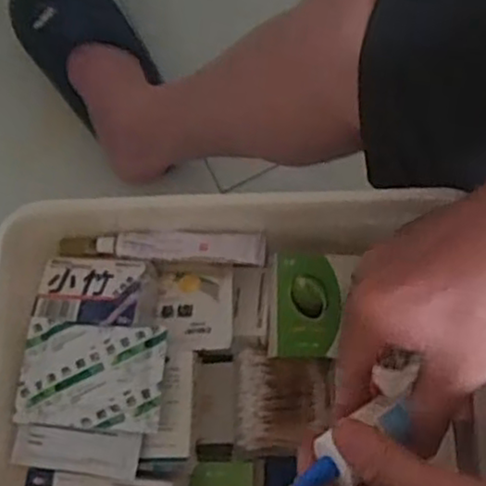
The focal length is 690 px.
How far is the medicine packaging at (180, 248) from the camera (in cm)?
50.8
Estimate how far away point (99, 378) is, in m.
0.45
